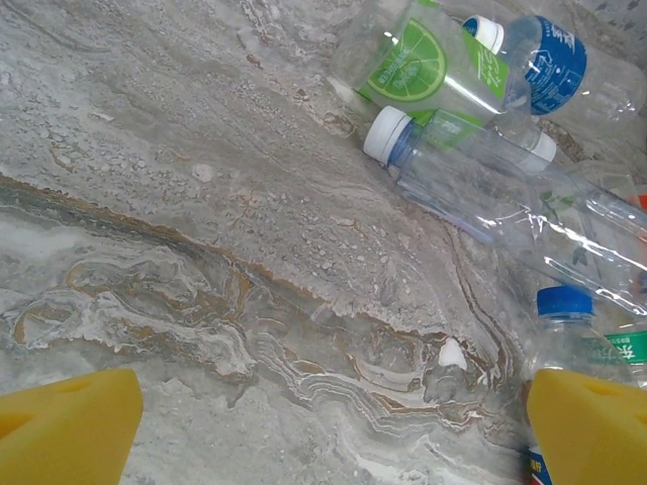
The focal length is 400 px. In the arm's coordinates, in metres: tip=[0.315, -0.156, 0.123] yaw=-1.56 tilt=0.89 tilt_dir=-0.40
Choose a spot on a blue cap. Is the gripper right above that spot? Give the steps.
Blue cap: at (556, 298)
Where the gripper would land: (233, 388)
Gap right in the picture ≈ 0.186 m
Gap up in the picture ≈ 0.052 m
Picture right, in the arm's axes = (cos(yaw), sin(yaw)) = (cos(-1.56), sin(-1.56)) = (0.011, -1.000)
Picture up, in the arm's axes = (-sin(yaw), cos(yaw)) = (1.000, 0.011)
Move = gap right × picture right + gap up × picture up = 0.186 × (0.011, -1.000) + 0.052 × (1.000, 0.011) = (0.054, -0.185) m
Target = tip + move = (0.315, -0.156) + (0.054, -0.185) = (0.369, -0.341) m
Distance to move = √(0.054² + (-0.185)²) = 0.193 m
Lined up (within 0.02 m)? 0.193 ≥ 0.02, so no
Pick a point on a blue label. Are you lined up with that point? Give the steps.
Blue label: at (556, 73)
Where the gripper would land: (233, 388)
Gap right in the picture ≈ 0.197 m
Gap up in the picture ≈ 0.211 m
Picture right, in the arm's axes = (cos(yaw), sin(yaw)) = (cos(-1.56), sin(-1.56)) = (0.011, -1.000)
Picture up, in the arm's axes = (-sin(yaw), cos(yaw)) = (1.000, 0.011)
Move = gap right × picture right + gap up × picture up = 0.197 × (0.011, -1.000) + 0.211 × (1.000, 0.011) = (0.213, -0.195) m
Target = tip + move = (0.315, -0.156) + (0.213, -0.195) = (0.528, -0.351) m
Distance to move = √(0.213² + (-0.195)²) = 0.289 m
Lined up (within 0.02 m)? 0.289 ≥ 0.02, so no
